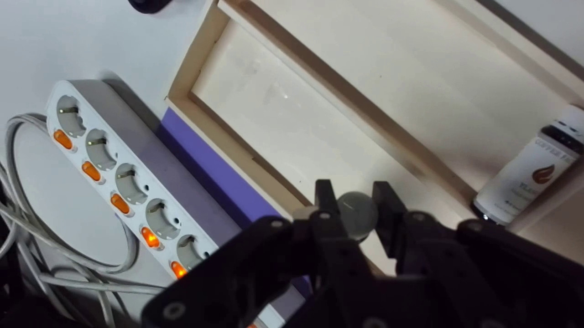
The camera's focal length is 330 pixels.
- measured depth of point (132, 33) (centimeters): 30.5
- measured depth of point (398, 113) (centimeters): 23.2
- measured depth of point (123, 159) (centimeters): 29.3
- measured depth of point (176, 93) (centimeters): 27.9
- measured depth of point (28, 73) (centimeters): 37.0
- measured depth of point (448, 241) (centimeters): 10.5
